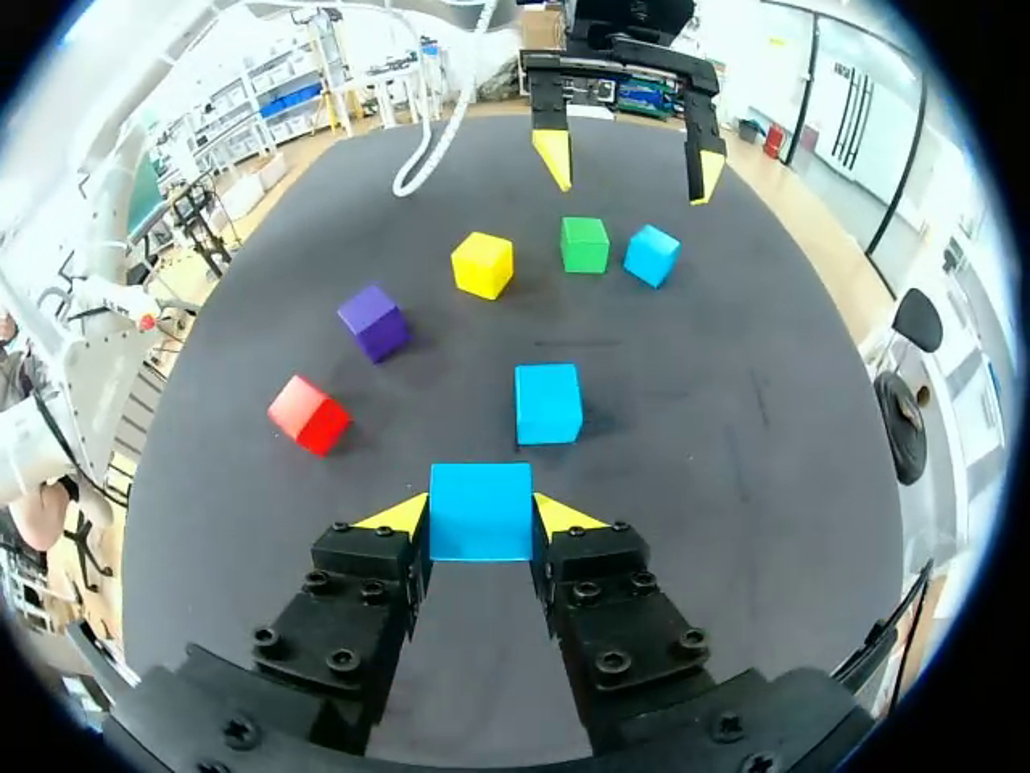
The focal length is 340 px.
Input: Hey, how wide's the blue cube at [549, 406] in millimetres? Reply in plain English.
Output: Somewhere near 30mm.
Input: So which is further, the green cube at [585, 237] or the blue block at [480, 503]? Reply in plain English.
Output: Farther: the green cube
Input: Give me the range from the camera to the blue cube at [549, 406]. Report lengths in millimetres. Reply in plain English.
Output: Roughly 152mm from the viewpoint.
